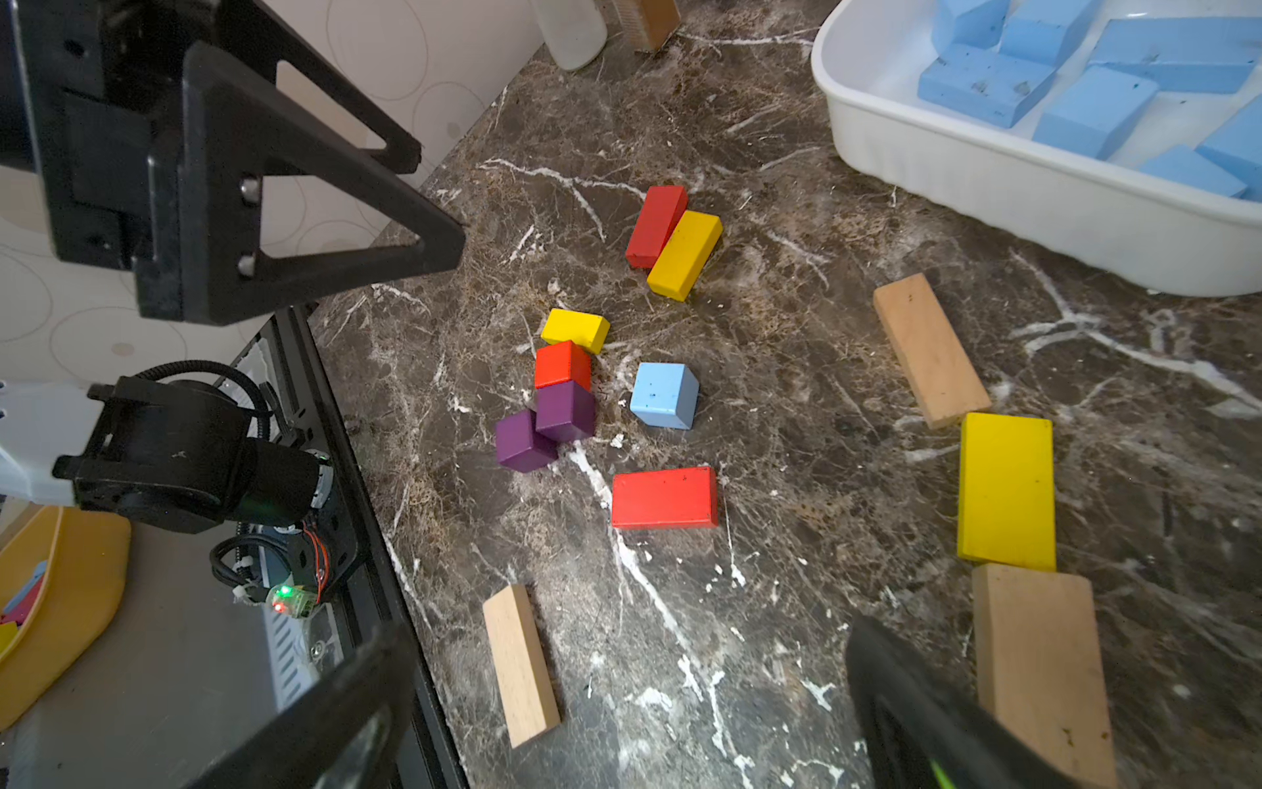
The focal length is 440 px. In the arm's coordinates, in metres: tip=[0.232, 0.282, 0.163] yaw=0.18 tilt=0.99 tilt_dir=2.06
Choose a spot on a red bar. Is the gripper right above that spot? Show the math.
Red bar: pixel (659, 500)
Going straight down, the gripper lands at: (757, 635)
Error right in the image ~ -0.044 m
Error up in the image ~ 0.063 m
Image right, in the arm's axes = (cos(yaw), sin(yaw)) = (cos(0.18), sin(0.18)) = (0.984, 0.179)
Image up, in the arm's axes = (-sin(yaw), cos(yaw)) = (-0.179, 0.984)
Move = error right * image right + error up * image up = -0.044 * (0.984, 0.179) + 0.063 * (-0.179, 0.984) = (-0.055, 0.054) m
Goal = tip + move = (0.232, 0.282) + (-0.055, 0.054) = (0.177, 0.336) m
Distance to move = sqrt((-0.055)**2 + 0.054**2) = 0.077 m
Lined up (within 0.02 m)? 0.077 >= 0.02, so no
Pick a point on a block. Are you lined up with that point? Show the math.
Block: pixel (948, 390)
Going straight down, the gripper lands at: (757, 635)
Error right in the image ~ 0.104 m
Error up in the image ~ 0.098 m
Image right, in the arm's axes = (cos(yaw), sin(yaw)) = (cos(0.18), sin(0.18)) = (0.984, 0.179)
Image up, in the arm's axes = (-sin(yaw), cos(yaw)) = (-0.179, 0.984)
Move = error right * image right + error up * image up = 0.104 * (0.984, 0.179) + 0.098 * (-0.179, 0.984) = (0.085, 0.115) m
Goal = tip + move = (0.232, 0.282) + (0.085, 0.115) = (0.317, 0.397) m
Distance to move = sqrt(0.085**2 + 0.115**2) = 0.143 m
Lined up (within 0.02 m)? 0.143 >= 0.02, so no
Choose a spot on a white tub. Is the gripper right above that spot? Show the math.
White tub: pixel (1132, 237)
Going straight down, the gripper lands at: (757, 635)
Error right in the image ~ 0.176 m
Error up in the image ~ 0.140 m
Image right, in the arm's axes = (cos(yaw), sin(yaw)) = (cos(0.18), sin(0.18)) = (0.984, 0.179)
Image up, in the arm's axes = (-sin(yaw), cos(yaw)) = (-0.179, 0.984)
Move = error right * image right + error up * image up = 0.176 * (0.984, 0.179) + 0.140 * (-0.179, 0.984) = (0.148, 0.169) m
Goal = tip + move = (0.232, 0.282) + (0.148, 0.169) = (0.380, 0.451) m
Distance to move = sqrt(0.148**2 + 0.169**2) = 0.225 m
Lined up (within 0.02 m)? 0.225 >= 0.02, so no
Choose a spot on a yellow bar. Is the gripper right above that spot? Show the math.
Yellow bar: pixel (672, 277)
Going straight down, the gripper lands at: (757, 635)
Error right in the image ~ -0.031 m
Error up in the image ~ 0.205 m
Image right, in the arm's axes = (cos(yaw), sin(yaw)) = (cos(0.18), sin(0.18)) = (0.984, 0.179)
Image up, in the arm's axes = (-sin(yaw), cos(yaw)) = (-0.179, 0.984)
Move = error right * image right + error up * image up = -0.031 * (0.984, 0.179) + 0.205 * (-0.179, 0.984) = (-0.067, 0.196) m
Goal = tip + move = (0.232, 0.282) + (-0.067, 0.196) = (0.165, 0.478) m
Distance to move = sqrt((-0.067)**2 + 0.196**2) = 0.207 m
Lined up (within 0.02 m)? 0.207 >= 0.02, so no
